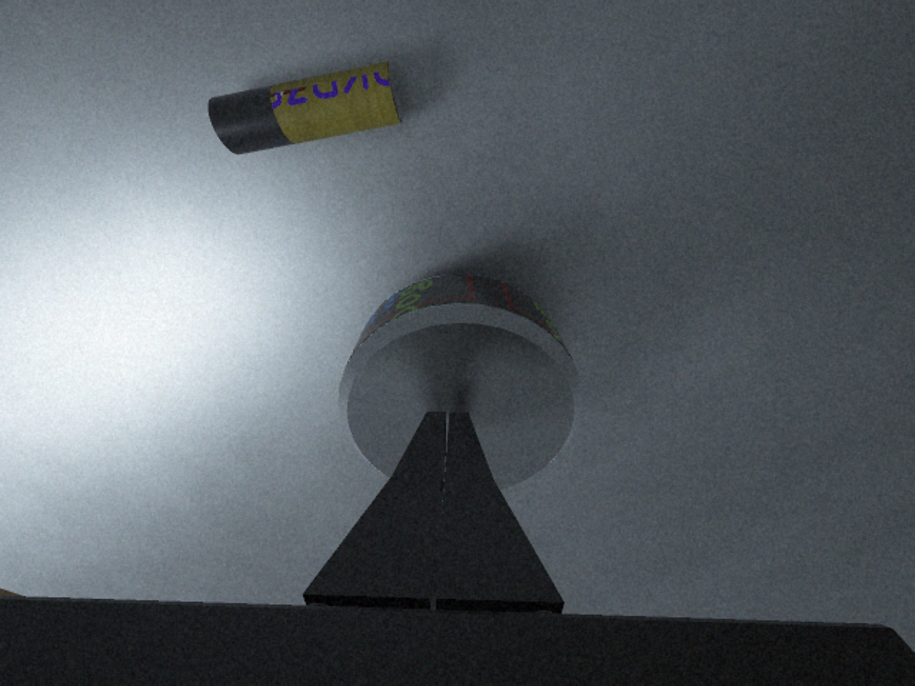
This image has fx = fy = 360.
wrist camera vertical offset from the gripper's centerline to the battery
Up: 4 inches
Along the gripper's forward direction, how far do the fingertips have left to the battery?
About 1 inch
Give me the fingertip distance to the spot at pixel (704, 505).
About 7 inches
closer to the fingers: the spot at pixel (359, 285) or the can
The can
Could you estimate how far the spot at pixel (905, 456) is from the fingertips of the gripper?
About 10 inches
